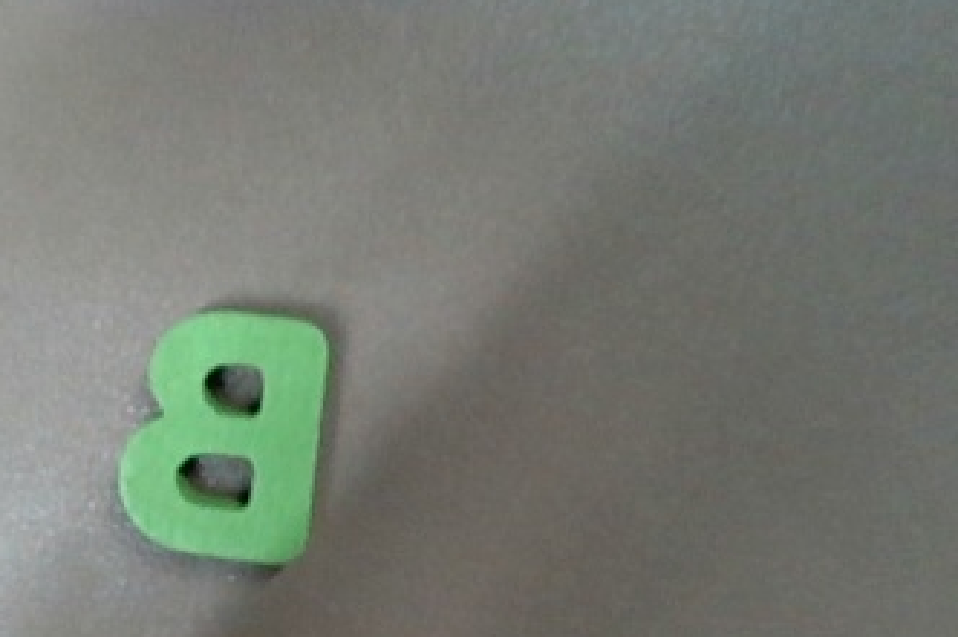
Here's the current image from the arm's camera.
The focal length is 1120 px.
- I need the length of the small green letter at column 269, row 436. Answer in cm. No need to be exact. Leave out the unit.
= 3
